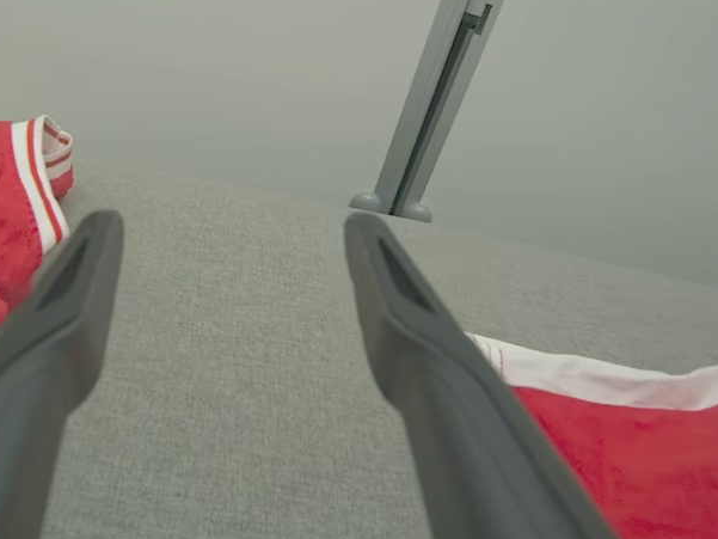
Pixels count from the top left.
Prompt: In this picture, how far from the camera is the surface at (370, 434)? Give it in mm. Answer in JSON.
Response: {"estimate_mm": 267}

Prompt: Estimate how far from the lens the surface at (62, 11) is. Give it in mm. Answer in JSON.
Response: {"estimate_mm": 613}

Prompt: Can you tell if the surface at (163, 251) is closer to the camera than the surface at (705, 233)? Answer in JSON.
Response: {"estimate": true}

